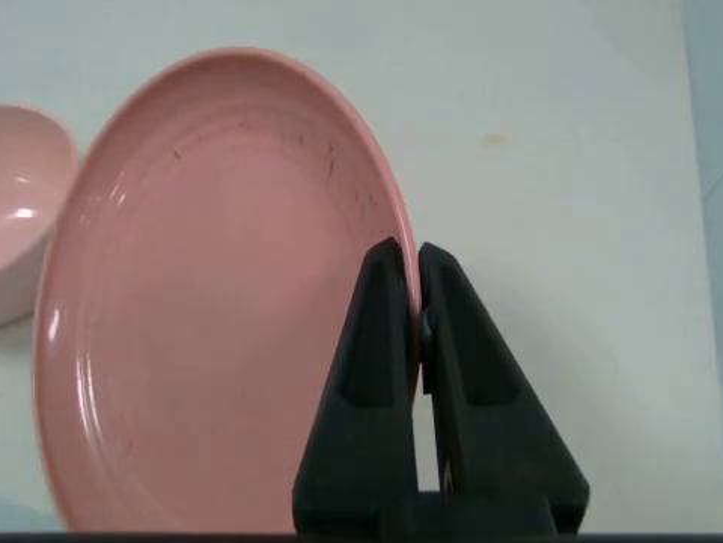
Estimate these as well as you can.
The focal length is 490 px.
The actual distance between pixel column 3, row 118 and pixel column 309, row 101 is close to 0.261 m.
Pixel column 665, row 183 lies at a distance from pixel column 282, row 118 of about 0.311 m.
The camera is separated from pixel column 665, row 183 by 0.345 m.
